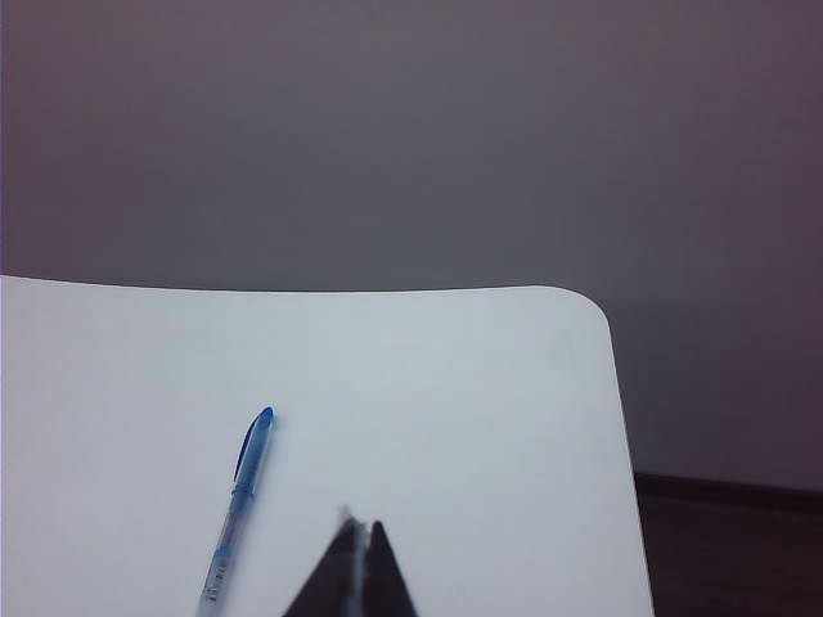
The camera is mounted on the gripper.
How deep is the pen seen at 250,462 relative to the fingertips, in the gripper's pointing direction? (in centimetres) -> 19.0 centimetres
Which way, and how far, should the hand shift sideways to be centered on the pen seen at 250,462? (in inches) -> left: 3.8 inches
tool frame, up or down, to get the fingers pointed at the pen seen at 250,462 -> down
